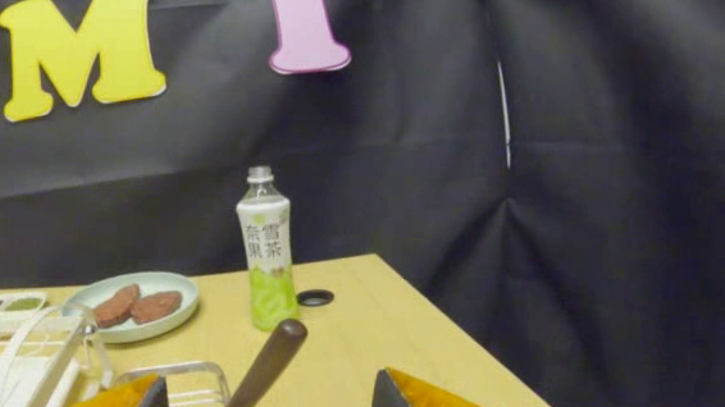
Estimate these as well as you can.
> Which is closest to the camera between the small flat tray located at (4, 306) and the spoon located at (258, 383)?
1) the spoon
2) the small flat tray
1
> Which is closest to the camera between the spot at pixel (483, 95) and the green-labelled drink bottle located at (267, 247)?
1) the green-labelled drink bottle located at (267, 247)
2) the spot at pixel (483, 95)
1
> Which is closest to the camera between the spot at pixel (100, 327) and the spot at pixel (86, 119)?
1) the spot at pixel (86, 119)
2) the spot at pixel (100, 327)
2
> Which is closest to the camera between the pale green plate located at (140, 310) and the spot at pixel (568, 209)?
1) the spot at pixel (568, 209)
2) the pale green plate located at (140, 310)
2
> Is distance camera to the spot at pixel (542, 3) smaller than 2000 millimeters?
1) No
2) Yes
2
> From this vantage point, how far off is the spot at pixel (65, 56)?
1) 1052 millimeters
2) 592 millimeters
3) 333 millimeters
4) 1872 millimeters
2
